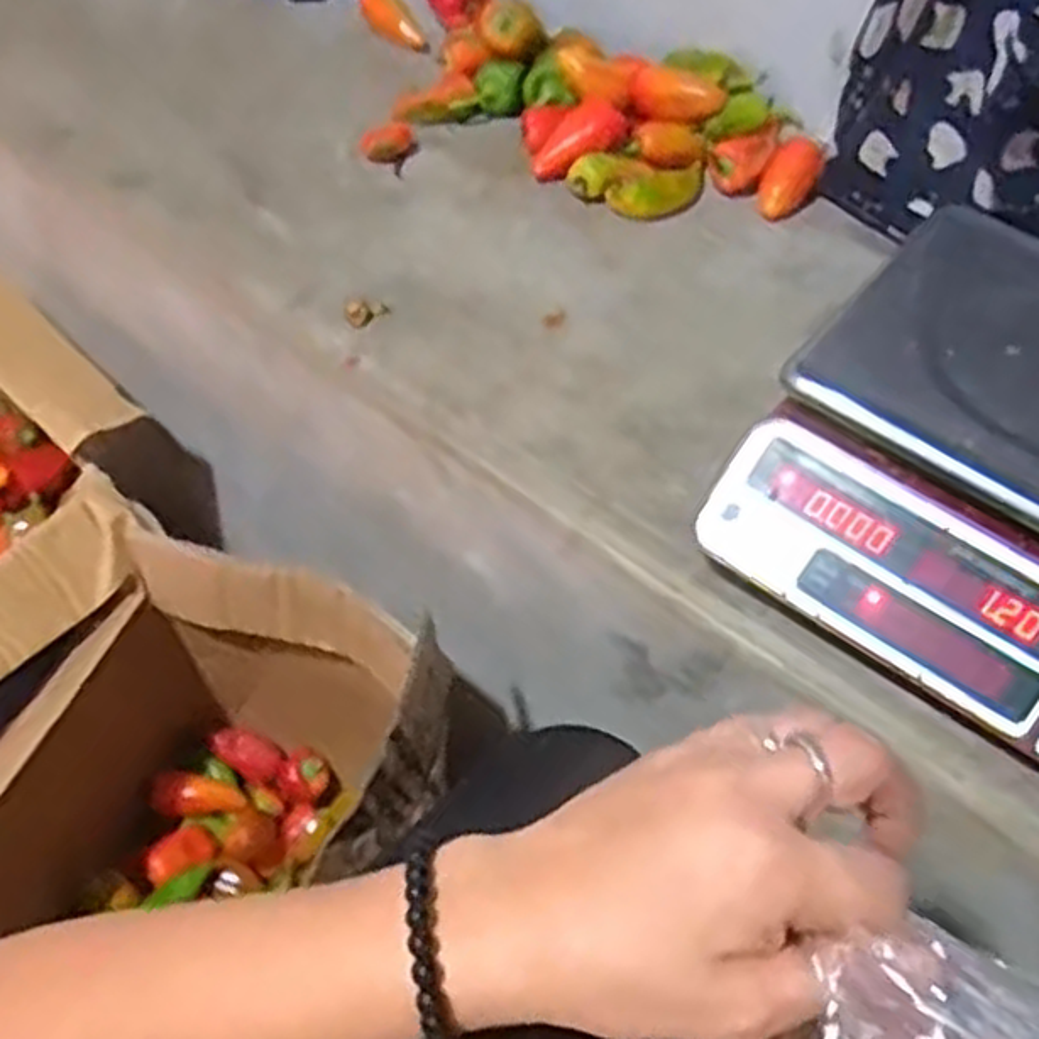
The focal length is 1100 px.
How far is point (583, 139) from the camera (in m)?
0.878
